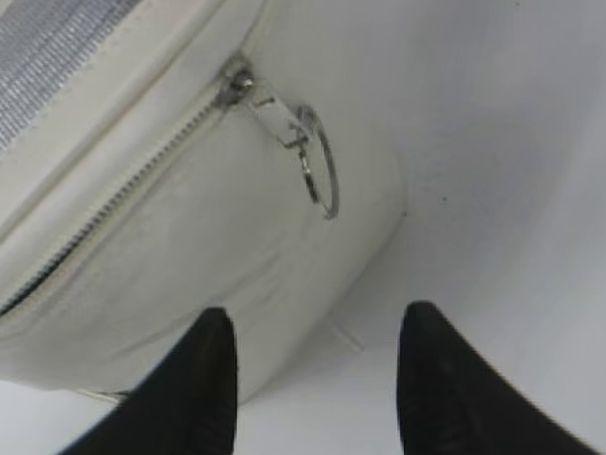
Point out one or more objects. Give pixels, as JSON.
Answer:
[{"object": "cream zipper", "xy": [114, 201]}]

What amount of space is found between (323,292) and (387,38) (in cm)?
10.5

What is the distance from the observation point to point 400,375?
0.376ft

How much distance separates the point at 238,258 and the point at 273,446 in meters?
0.080

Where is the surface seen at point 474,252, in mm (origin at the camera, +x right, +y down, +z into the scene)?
(59, 9, 226)

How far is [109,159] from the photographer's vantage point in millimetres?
136

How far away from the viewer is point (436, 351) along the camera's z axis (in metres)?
0.097

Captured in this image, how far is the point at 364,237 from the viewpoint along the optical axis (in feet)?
0.776

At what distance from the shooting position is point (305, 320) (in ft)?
0.779

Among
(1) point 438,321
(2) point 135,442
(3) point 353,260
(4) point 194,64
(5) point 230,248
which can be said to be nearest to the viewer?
(2) point 135,442

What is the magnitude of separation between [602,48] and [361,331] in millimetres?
130

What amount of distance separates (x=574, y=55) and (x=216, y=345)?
187 mm

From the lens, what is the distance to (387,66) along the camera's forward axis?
10.11 inches

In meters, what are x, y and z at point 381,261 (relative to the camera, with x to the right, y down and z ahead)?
(0.029, 0.012, 0.237)

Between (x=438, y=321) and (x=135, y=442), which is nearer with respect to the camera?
(x=135, y=442)

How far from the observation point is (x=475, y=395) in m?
0.086

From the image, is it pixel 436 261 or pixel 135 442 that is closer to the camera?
pixel 135 442

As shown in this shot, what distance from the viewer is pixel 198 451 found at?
92mm
